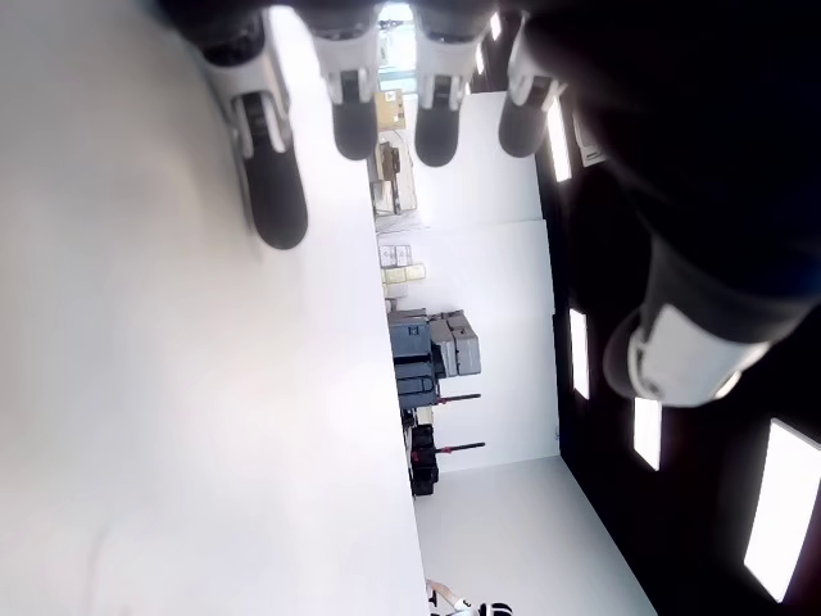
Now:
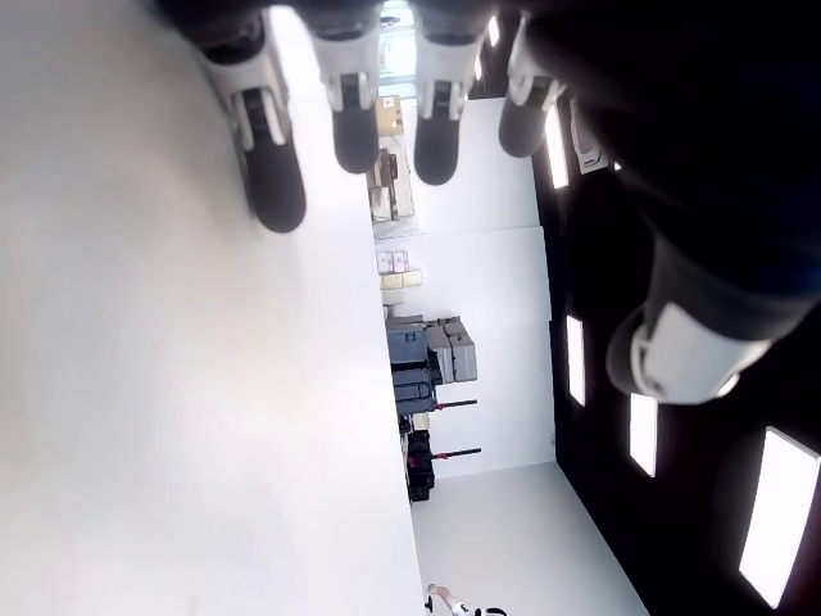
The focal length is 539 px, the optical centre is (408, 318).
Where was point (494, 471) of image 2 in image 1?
[498, 465]
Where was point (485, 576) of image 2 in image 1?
[489, 571]
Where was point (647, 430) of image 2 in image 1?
[651, 424]
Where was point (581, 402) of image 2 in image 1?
[586, 396]
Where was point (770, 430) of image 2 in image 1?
[775, 422]
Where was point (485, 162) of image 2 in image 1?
[487, 153]
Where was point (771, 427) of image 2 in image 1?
[776, 420]
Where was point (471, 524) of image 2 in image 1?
[475, 518]
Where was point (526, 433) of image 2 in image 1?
[530, 427]
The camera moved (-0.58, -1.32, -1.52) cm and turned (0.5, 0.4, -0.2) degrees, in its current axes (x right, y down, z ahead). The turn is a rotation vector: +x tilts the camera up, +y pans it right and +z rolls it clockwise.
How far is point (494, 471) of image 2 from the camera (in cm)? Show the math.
Same point in image 1: (498, 465)
Lens distortion: small
With the camera's turn undone = (498, 465) rotated by (-0.5, -0.4, 0.2) degrees = (494, 470)
Disparity in y = 470 - 471 = -1 px, too small to triangulate
Estimated depth: about 484.8 cm
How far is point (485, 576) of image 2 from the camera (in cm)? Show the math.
Same point in image 1: (489, 571)
Lens distortion: too large to triangulate
Estimated depth: about 347.2 cm
